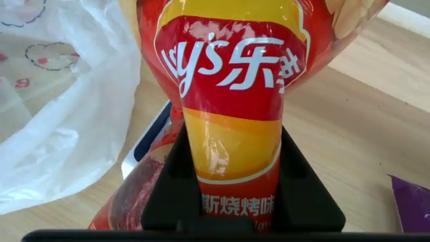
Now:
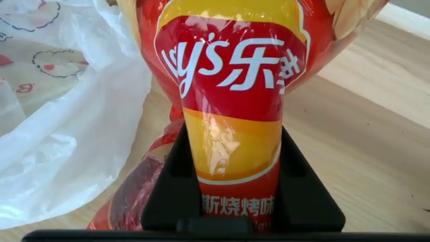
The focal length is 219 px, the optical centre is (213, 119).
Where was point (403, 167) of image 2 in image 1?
[375, 139]
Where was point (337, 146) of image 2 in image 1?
[316, 123]
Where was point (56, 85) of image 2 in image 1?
[51, 78]
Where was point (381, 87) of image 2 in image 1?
[361, 65]
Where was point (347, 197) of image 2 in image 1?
[321, 168]
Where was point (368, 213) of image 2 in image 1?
[339, 180]
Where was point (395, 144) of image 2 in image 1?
[370, 118]
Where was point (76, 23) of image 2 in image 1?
[64, 17]
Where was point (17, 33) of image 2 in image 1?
[7, 29]
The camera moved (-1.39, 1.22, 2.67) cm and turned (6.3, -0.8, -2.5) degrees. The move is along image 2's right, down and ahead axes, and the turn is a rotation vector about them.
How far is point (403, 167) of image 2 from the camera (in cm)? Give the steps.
Same point in image 1: (375, 139)
Lens distortion: small
Without the rotation = (375, 139) rotated by (-6.3, 0.8, 2.5) degrees = (381, 171)
Disparity in x = 381 - 403 = -22 px
Pixels from centre = 381 - 213 = 168 px
Depth = (focal length × move right - pixels from centre × move ahead) / disparity = (219 × (-1.39) - 168 × 2.67) / (-22) = (-304.41 - 448.56) / (-22) = -752.97 / (-22) = 34.2 cm
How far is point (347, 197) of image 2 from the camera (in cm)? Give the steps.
Same point in image 1: (321, 168)
Lens distortion: small
Without the rotation = (321, 168) rotated by (-6.3, 0.8, 2.5) degrees = (326, 199)
Disparity in x = 326 - 347 = -21 px
Pixels from centre = 326 - 213 = 113 px
Depth = (focal length × move right - pixels from centre × move ahead) / disparity = (219 × (-1.39) - 113 × 2.67) / (-21) = (-304.41 - 301.71) / (-21) = -606.12 / (-21) = 28.9 cm
